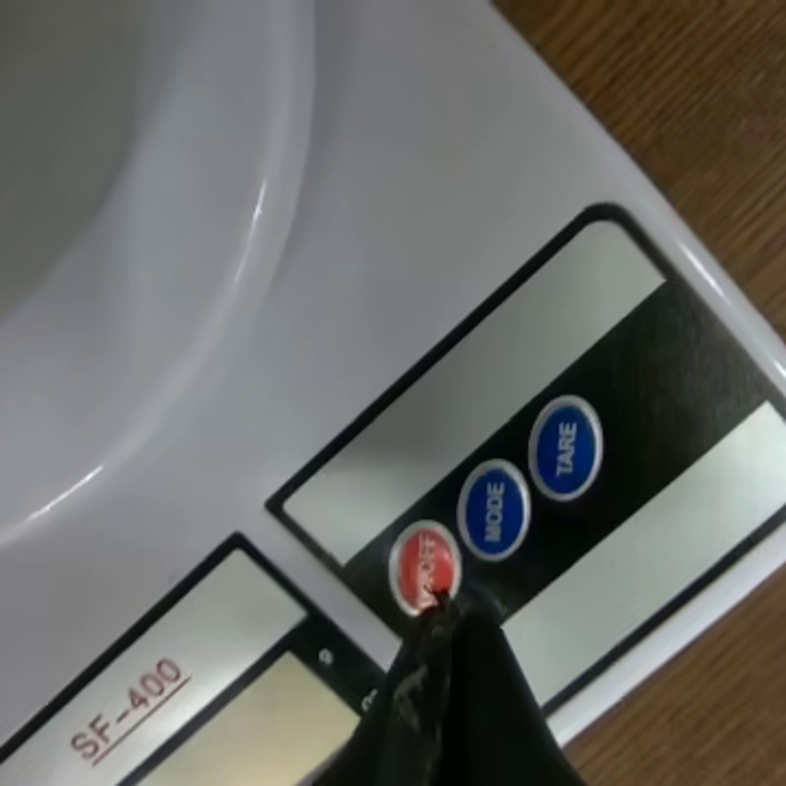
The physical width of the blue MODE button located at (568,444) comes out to 1 cm.
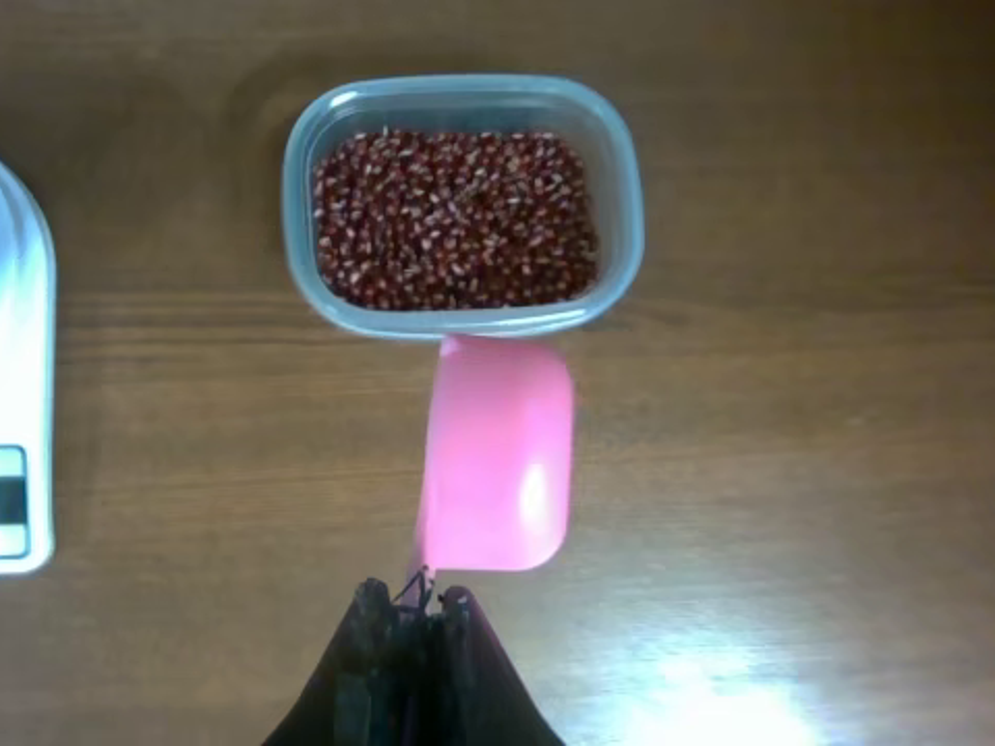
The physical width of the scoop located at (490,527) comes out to 2 cm.
